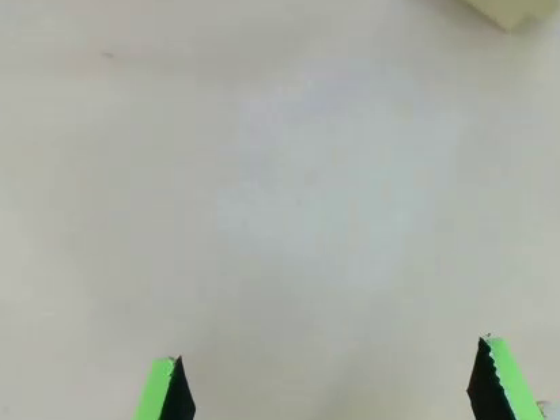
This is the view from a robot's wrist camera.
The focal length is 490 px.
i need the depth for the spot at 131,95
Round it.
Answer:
Somewhere near 32 centimetres.
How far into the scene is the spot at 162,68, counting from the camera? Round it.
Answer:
It's about 32 centimetres away.
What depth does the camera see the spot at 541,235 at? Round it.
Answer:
31 centimetres, roughly.
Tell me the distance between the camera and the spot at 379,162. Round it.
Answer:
Approximately 31 centimetres.
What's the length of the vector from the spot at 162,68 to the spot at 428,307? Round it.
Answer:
Roughly 24 centimetres.
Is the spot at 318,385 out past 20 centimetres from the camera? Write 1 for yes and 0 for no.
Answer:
1
